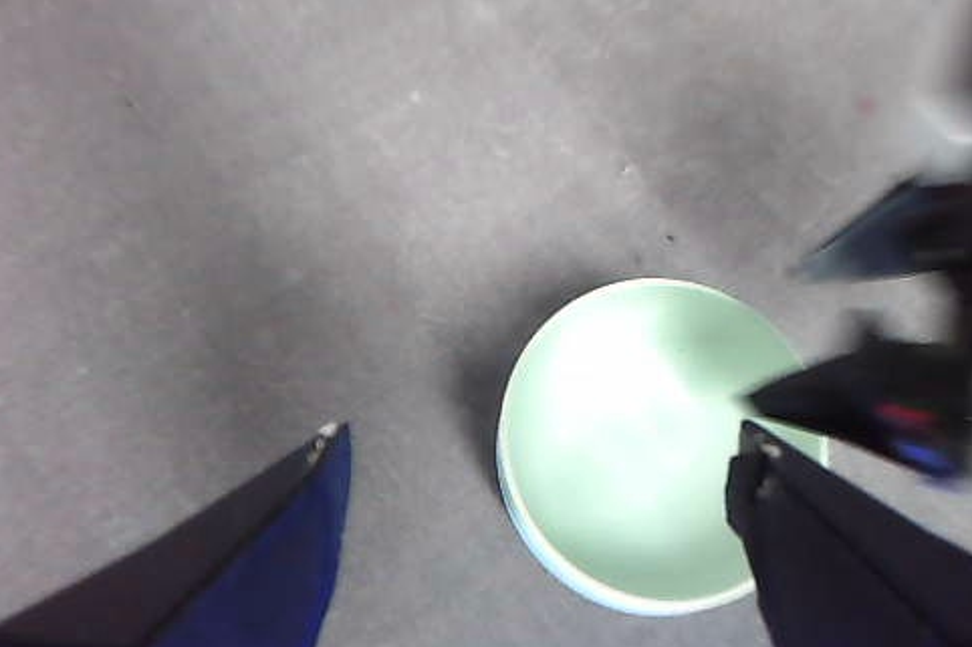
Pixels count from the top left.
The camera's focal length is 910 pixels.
sideways move needed to align with the green bowl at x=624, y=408 in millimeters?
=> Right 41 millimetres.
How far forward along the tool axis does the green bowl sit relative to the gripper's fingertips in millimeters?
=> Around 295 millimetres.
